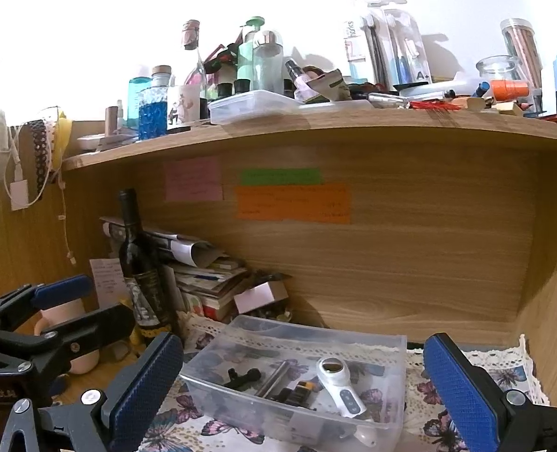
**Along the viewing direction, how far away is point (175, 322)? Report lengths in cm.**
46.4 cm.

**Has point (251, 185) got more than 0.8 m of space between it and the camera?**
no

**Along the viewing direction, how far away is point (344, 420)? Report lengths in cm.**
It's roughly 22.4 cm from the lens.

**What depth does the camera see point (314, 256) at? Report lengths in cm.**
I'd say 49.9 cm.

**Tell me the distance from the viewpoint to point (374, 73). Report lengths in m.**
It's about 0.356 m away.

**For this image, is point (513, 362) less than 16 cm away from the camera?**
no

